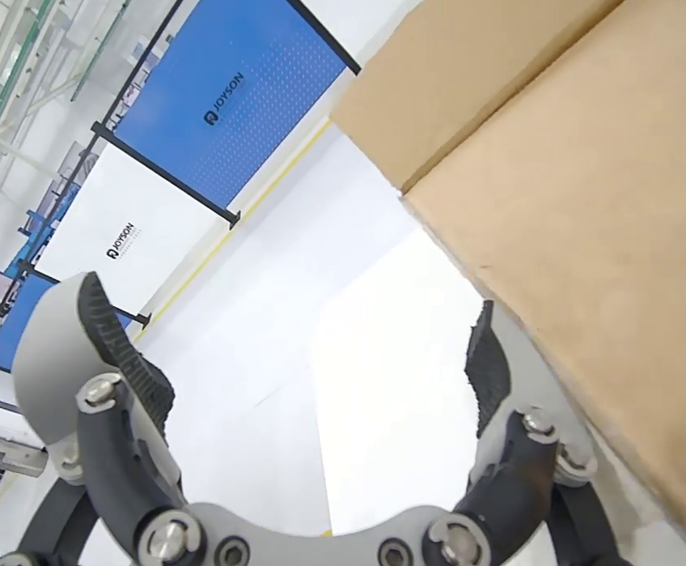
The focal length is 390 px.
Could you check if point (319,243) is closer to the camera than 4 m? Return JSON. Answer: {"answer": true}
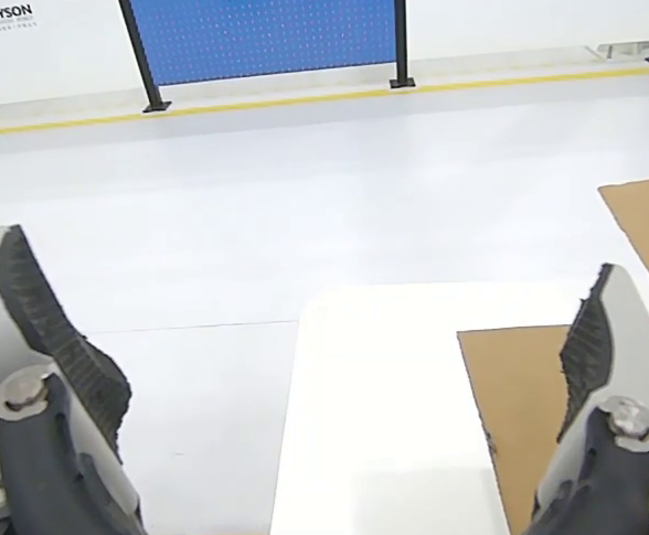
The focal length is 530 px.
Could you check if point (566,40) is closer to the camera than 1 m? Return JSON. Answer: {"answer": false}
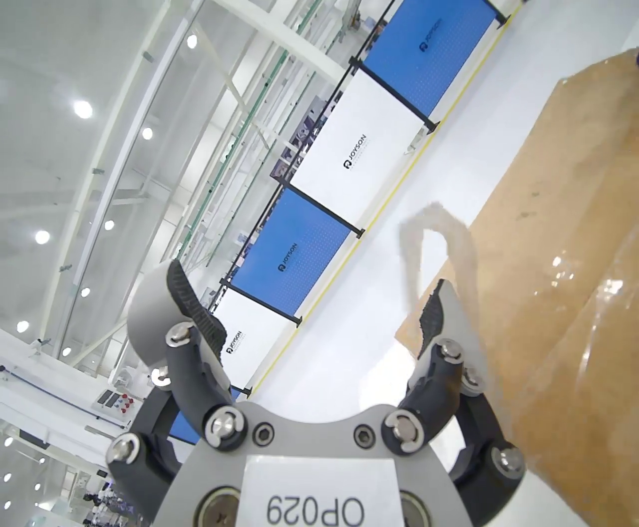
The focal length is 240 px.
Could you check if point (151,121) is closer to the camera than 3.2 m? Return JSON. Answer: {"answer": false}
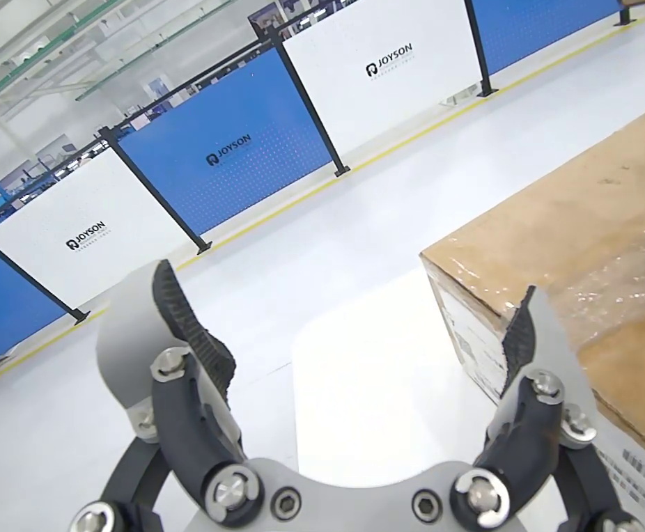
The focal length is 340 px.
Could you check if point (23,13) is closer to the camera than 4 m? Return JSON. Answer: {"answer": false}
